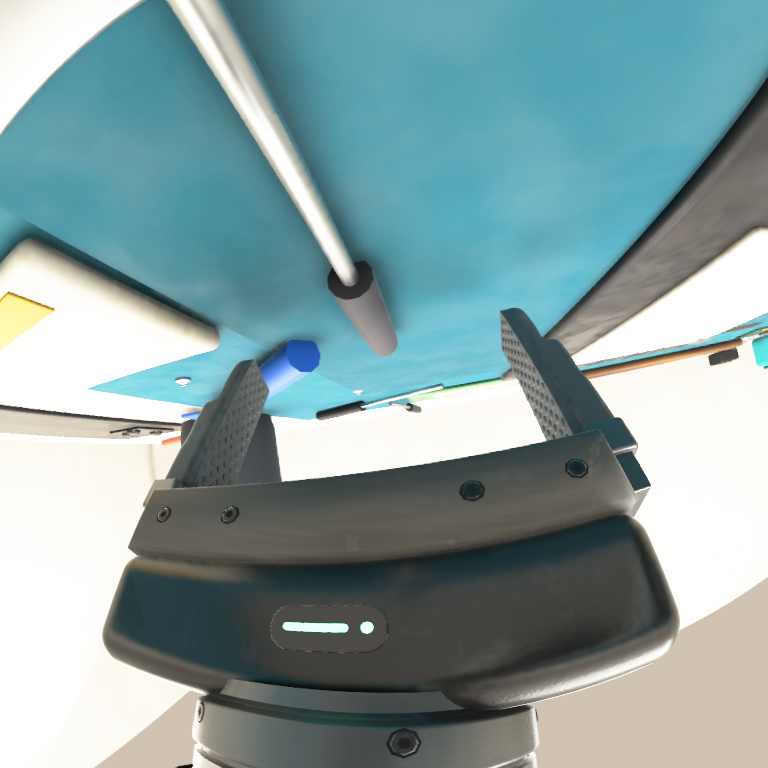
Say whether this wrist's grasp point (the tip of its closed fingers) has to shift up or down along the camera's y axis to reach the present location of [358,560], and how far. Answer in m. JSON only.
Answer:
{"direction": "down", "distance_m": 0.045}

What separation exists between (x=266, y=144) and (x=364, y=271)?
0.074 metres

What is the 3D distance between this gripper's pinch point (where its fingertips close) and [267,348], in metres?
0.100

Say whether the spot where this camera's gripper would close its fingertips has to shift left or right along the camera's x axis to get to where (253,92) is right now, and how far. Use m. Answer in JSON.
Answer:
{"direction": "left", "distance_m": 0.019}

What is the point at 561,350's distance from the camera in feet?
0.356

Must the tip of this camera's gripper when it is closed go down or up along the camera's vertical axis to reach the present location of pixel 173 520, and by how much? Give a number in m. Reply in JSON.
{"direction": "down", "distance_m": 0.046}

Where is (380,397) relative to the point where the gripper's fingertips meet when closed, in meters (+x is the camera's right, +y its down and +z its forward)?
(-0.002, 0.035, 0.405)

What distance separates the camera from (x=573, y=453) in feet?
0.201

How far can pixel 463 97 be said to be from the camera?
0.058 m

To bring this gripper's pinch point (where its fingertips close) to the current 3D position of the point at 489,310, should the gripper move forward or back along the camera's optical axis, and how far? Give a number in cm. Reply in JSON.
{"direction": "forward", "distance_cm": 5.3}

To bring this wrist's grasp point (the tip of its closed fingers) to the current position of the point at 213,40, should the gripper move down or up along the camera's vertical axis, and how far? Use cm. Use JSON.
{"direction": "up", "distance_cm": 3.7}

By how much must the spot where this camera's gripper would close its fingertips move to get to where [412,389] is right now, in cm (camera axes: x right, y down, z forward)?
(4.6, 2.2, 37.0)

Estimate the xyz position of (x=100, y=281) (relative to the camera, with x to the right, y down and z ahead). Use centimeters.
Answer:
(-9.8, -3.5, 9.1)

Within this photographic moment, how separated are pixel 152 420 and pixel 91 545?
1553 mm

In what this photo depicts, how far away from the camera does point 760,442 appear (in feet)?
4.277

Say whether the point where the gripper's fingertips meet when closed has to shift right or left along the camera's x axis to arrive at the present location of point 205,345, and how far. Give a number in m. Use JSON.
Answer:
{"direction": "left", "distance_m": 0.086}

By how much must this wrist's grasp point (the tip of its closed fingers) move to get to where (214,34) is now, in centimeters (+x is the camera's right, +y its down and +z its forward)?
(-2.1, -3.7, -12.5)

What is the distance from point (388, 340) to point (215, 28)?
0.170m

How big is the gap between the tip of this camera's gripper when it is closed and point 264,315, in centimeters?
5.9

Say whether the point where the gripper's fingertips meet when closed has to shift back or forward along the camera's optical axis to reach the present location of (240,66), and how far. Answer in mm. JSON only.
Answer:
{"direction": "back", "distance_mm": 117}
